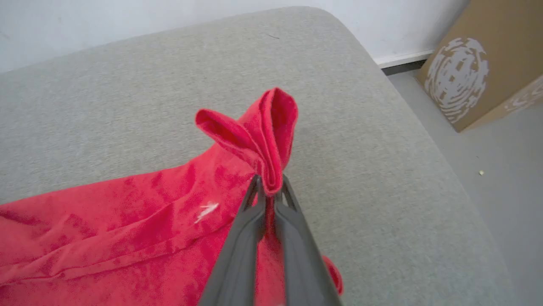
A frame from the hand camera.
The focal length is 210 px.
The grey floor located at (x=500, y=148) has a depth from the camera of 56.6 cm.
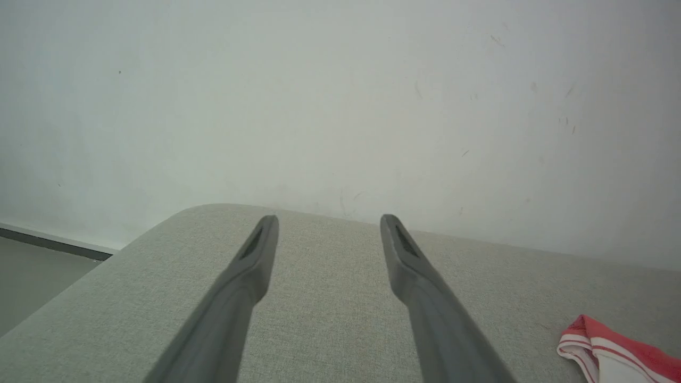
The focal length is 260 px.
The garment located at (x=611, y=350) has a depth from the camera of 21.1 cm.
